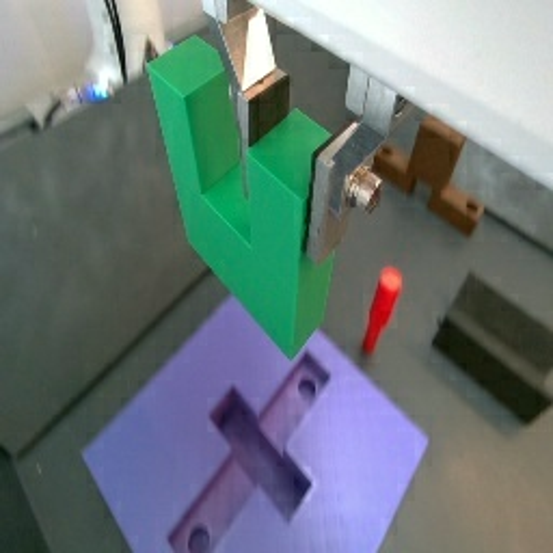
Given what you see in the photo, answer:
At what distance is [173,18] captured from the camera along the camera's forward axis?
0.846 m

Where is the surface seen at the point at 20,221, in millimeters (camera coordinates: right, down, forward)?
(-261, -45, 351)

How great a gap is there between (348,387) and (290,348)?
0.168 metres

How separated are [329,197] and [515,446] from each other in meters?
0.386

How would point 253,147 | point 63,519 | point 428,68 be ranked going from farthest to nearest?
point 63,519 > point 253,147 > point 428,68

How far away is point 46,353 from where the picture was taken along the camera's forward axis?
0.365 meters

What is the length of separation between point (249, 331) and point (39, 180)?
10.09 inches

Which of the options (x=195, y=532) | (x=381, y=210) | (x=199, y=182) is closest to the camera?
(x=199, y=182)

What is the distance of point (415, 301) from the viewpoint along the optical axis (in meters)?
0.460

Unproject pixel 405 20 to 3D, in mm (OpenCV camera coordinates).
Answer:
(27, -39, 67)

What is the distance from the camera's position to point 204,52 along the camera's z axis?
174 mm

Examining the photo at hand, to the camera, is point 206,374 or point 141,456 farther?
point 206,374

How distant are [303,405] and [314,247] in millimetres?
242

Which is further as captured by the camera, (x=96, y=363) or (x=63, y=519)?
(x=96, y=363)

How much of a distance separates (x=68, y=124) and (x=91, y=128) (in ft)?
0.078

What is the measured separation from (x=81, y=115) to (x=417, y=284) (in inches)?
17.99

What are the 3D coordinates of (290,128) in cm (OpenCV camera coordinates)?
(0.9, -4.8, 14.5)

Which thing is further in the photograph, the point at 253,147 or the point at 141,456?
the point at 141,456

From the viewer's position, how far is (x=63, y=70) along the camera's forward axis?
746 millimetres

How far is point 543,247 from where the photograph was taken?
506mm

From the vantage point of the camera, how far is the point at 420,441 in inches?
12.41

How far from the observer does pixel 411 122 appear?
634 millimetres

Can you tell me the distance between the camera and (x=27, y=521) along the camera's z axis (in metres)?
0.316
